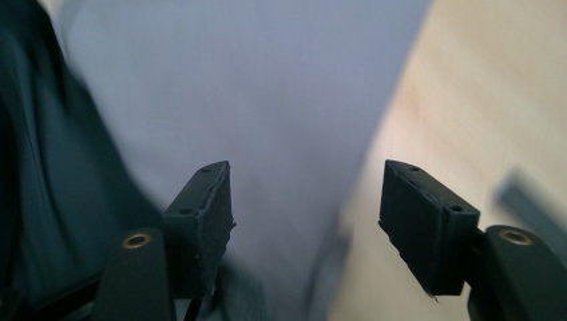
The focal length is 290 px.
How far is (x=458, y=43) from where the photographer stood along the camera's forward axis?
0.191m

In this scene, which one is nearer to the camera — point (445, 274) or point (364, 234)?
point (445, 274)

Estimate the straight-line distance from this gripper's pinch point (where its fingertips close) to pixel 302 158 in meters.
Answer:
0.074

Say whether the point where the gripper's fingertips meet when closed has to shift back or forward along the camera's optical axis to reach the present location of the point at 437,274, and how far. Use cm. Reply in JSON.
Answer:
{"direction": "back", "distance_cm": 3.9}

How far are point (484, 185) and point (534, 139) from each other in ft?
0.148

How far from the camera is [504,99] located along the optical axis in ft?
0.620

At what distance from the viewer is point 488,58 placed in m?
0.191

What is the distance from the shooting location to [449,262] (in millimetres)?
72

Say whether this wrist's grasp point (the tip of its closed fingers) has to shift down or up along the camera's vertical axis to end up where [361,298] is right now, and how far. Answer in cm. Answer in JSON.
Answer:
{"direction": "down", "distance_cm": 7.5}

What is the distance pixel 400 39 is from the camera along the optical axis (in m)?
0.191

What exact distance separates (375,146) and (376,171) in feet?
0.053

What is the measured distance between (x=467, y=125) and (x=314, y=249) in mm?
125

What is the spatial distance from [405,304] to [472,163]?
0.309 feet

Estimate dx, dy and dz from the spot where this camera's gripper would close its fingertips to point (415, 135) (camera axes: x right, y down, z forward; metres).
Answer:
(0.074, -0.022, 0.068)

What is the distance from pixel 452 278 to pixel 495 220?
0.127 m

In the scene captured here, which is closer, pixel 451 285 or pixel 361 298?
pixel 451 285

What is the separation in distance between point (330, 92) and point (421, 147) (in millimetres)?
66

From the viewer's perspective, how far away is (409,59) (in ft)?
0.620

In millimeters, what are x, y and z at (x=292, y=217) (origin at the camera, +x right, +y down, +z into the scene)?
(6, 35, 181)

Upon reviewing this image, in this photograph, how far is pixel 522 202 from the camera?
172 millimetres

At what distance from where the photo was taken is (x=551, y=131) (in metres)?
0.180

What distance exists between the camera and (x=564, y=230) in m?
0.168

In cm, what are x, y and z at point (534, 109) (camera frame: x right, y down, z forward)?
(16.3, -3.3, 18.7)

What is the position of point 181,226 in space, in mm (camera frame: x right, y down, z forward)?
(-24, 16, 68)

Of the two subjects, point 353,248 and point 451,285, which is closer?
point 451,285
